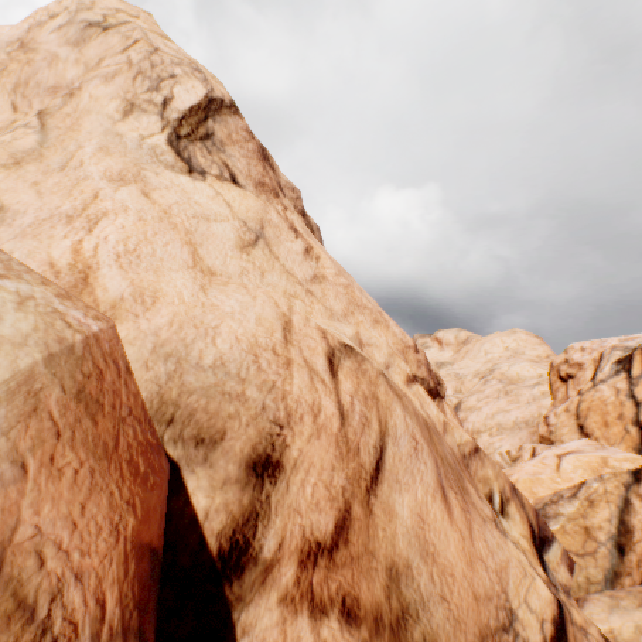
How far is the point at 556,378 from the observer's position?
3629cm

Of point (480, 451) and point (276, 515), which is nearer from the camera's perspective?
point (276, 515)

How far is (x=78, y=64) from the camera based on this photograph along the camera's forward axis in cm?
868

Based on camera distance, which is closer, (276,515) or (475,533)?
(276,515)

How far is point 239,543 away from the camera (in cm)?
409

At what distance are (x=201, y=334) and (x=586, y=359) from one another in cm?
3491

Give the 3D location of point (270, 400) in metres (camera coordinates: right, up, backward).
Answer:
(-0.58, -0.88, -5.16)

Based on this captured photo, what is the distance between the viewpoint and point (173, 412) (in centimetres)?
449

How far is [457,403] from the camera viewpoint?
41.5 m

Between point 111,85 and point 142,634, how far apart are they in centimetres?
903

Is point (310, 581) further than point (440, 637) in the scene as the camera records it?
No

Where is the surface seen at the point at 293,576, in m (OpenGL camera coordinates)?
(-0.27, -2.26, -4.27)

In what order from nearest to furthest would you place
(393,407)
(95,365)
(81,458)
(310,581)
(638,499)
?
(81,458) < (95,365) < (310,581) < (393,407) < (638,499)

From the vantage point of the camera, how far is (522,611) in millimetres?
6493

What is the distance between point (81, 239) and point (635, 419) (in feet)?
95.4

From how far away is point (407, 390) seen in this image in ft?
27.0

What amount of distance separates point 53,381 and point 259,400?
2.66 metres

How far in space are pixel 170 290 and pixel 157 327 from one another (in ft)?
2.27

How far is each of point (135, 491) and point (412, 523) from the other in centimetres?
378

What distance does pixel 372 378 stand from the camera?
254 inches

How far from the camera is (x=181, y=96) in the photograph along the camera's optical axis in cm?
911

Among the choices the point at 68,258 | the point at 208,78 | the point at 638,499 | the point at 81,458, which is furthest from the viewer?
the point at 638,499

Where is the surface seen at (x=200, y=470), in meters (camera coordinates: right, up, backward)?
(-1.13, -1.35, -4.23)
